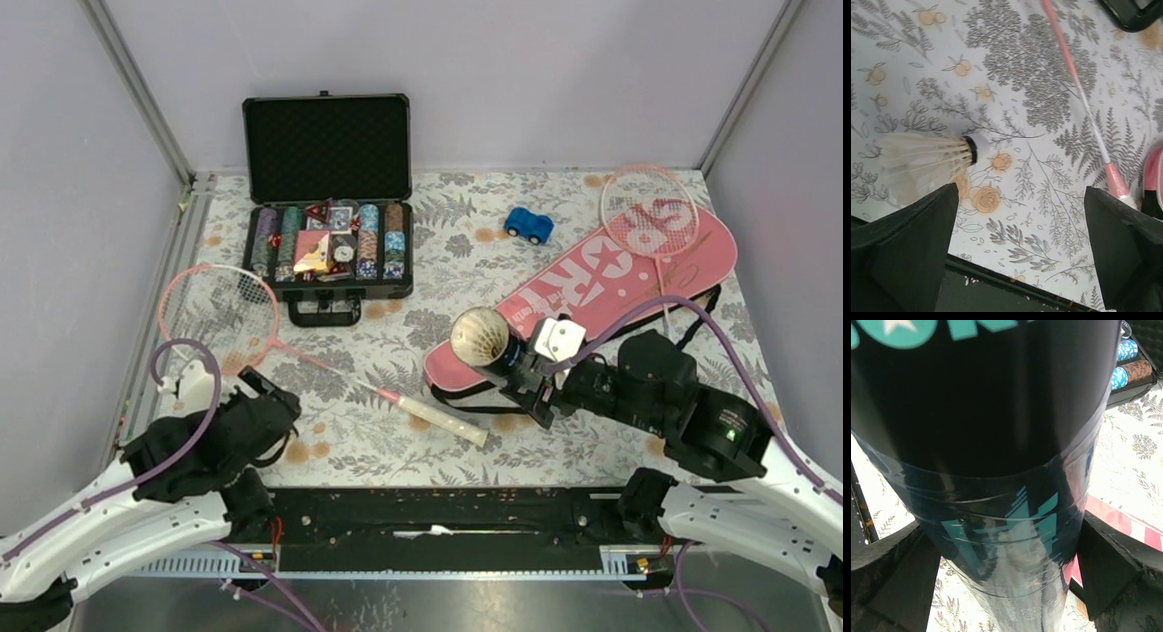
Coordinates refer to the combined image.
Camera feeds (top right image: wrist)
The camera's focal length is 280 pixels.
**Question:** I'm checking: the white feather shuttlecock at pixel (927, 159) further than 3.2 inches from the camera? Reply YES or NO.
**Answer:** YES

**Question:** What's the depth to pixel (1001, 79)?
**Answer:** 26.4 centimeters

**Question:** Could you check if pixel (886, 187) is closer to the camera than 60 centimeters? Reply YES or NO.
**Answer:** YES

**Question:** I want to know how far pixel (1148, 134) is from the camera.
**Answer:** 36.0 centimeters

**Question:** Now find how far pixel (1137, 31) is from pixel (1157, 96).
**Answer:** 9.5 centimeters

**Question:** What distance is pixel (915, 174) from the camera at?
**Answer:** 19.7 centimeters

